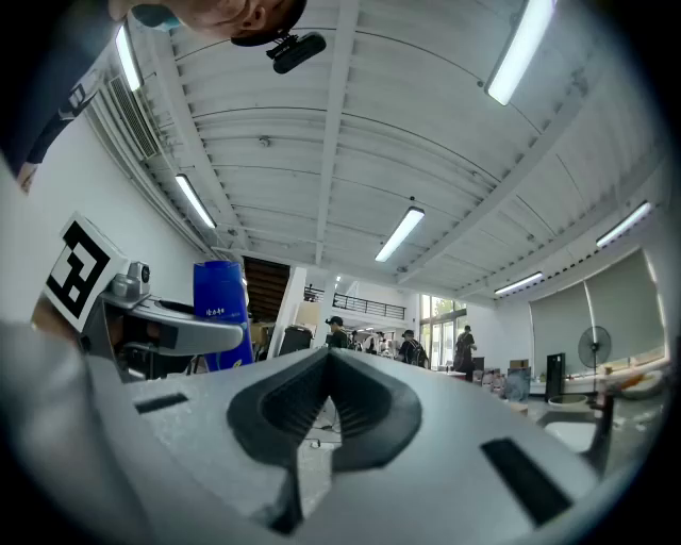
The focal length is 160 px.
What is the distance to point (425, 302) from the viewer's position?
636.8cm

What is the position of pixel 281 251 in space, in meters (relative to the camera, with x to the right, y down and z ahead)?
(-1.146, -0.426, 3.464)

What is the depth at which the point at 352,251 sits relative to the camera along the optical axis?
122.15 inches

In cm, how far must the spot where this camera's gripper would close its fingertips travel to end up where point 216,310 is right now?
10.7

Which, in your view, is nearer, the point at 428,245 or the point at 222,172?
the point at 222,172

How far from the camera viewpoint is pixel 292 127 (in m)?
1.221

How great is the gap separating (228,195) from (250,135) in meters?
1.202

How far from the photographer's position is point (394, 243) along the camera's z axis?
207.8 cm

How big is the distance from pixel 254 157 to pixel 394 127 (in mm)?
1535

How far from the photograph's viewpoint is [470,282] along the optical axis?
3197mm

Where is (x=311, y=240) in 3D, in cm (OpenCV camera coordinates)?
(-36.7, -51.8, 265.2)

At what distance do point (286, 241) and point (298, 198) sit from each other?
124.1 centimetres

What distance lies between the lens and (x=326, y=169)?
1483mm

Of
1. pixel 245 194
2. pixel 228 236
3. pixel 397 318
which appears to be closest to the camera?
pixel 245 194

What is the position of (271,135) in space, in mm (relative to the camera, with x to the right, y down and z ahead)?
(-630, -1396, 1309)

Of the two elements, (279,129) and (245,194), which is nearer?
(279,129)

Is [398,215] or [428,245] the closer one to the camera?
[398,215]

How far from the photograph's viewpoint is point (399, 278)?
11.447 ft

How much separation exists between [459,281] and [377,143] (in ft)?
11.892

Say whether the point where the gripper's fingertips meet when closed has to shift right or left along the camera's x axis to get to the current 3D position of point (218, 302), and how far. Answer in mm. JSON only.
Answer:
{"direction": "left", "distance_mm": 101}

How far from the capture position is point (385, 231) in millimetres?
2387

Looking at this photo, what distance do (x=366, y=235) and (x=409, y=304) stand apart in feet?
17.459

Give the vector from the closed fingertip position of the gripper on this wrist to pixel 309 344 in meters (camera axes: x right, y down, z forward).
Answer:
(-0.490, 1.475, 3.045)

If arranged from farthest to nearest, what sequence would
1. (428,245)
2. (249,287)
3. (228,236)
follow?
(249,287)
(228,236)
(428,245)

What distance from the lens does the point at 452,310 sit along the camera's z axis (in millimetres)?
5352

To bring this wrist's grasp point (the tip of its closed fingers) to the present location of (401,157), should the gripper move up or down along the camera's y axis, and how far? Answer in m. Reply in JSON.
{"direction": "up", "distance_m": 1.179}

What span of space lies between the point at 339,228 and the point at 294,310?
9.561 feet
